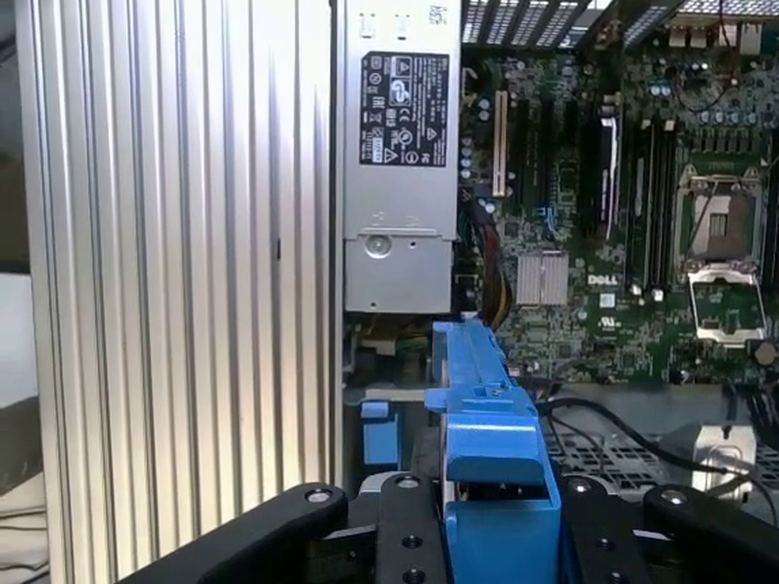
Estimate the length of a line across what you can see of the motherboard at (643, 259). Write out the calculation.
Physical size ≈ 29.2 cm
Opposite edges: (643, 49), (643, 382)
Apparent size = 382 - 49 = 333 px
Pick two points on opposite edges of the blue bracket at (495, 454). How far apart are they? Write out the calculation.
Physical size ≈ 2.1 cm
Opposite edges: (444, 463), (545, 447)
Apparent size = √((545 - 444)² + (463 - 447)²) = 102 px
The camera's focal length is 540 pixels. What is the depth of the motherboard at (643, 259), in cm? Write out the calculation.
Depth = focal length × physical size / apparent size = 540 × 29.2 / 333 = 47.4 cm
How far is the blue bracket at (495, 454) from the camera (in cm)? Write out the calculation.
Depth = focal length × physical size / apparent size = 540 × 2.1 / 102 = 11.1 cm
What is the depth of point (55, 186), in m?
0.489
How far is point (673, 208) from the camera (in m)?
0.470
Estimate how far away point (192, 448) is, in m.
0.515
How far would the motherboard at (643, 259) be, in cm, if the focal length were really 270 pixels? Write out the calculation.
Depth = focal length × physical size / apparent size = 270 × 29.2 / 333 = 23.7 cm
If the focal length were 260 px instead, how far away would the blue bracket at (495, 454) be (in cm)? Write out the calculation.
Depth = focal length × physical size / apparent size = 260 × 2.1 / 102 = 5.4 cm
